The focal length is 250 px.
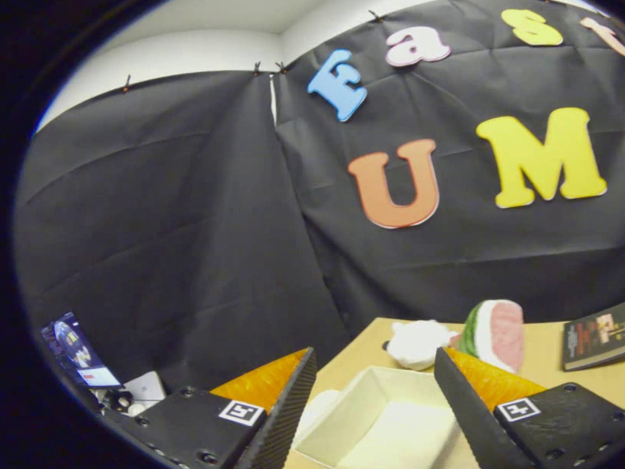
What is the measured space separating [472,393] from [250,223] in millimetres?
1002

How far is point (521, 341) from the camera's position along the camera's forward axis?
12.64 inches

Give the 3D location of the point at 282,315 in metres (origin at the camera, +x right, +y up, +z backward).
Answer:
(-0.141, -0.379, -0.988)

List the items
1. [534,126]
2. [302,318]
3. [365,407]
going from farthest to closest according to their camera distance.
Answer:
[302,318] > [534,126] > [365,407]

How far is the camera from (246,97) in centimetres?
104.0

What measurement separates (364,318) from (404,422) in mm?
709

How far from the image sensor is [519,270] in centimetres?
54.4

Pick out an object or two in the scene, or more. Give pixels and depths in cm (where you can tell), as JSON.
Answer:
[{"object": "table", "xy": [583, 378]}, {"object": "storage box", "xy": [382, 434]}, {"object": "watermelon-slice toy", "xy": [497, 334], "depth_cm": 35.3}]

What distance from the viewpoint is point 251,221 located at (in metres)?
1.01

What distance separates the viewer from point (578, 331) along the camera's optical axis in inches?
10.26

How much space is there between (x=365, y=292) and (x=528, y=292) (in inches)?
25.56

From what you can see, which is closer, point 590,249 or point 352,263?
point 590,249

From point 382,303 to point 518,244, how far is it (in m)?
0.60

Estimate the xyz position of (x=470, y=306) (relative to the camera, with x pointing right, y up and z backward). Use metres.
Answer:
(0.524, -0.288, -0.683)

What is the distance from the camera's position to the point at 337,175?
3.187 feet

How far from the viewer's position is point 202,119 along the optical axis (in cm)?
93.4

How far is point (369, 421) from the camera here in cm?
34.5

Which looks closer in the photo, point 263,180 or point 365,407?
point 365,407
